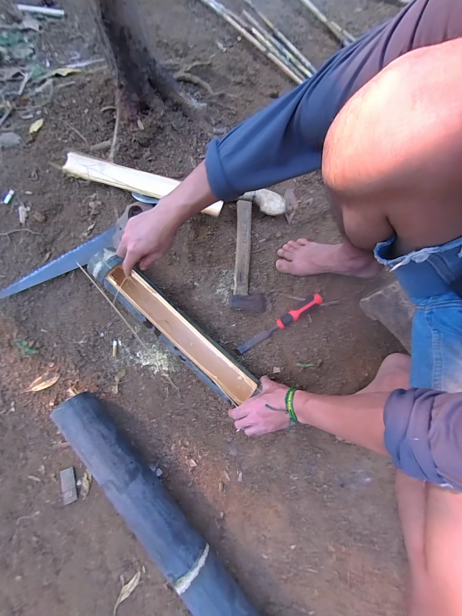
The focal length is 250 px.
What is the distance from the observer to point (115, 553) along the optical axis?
0.52 m

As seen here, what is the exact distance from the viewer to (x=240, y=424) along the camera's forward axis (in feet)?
1.65

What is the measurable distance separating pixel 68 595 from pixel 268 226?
88.6 cm

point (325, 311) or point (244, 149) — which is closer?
point (244, 149)

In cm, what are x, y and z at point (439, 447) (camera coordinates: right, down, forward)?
(19.9, 13.3, 24.1)

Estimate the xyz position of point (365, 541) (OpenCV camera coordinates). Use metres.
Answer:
(0.284, 0.492, 0.532)

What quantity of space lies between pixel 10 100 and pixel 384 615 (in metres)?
1.58

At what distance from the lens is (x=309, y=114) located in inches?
11.80

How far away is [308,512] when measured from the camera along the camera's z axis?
54.0cm

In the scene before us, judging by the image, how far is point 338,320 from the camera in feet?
2.08

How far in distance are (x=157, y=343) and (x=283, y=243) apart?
405 millimetres

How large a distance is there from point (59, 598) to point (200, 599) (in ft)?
0.95

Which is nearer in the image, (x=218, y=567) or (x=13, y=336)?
(x=218, y=567)

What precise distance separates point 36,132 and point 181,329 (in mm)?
671

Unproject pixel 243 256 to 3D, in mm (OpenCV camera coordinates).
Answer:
(30, -124, 614)

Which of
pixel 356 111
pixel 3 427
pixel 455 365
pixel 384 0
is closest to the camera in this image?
pixel 356 111

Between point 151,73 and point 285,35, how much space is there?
64.9 centimetres

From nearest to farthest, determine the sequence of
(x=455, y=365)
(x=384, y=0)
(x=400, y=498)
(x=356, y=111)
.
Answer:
(x=356, y=111) < (x=400, y=498) < (x=455, y=365) < (x=384, y=0)

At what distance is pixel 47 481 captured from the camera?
0.55 meters

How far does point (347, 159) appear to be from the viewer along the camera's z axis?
7.96 inches

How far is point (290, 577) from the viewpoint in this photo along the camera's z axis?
51.5cm

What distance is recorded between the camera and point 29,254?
0.63 meters

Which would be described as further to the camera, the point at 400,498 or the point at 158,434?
the point at 158,434
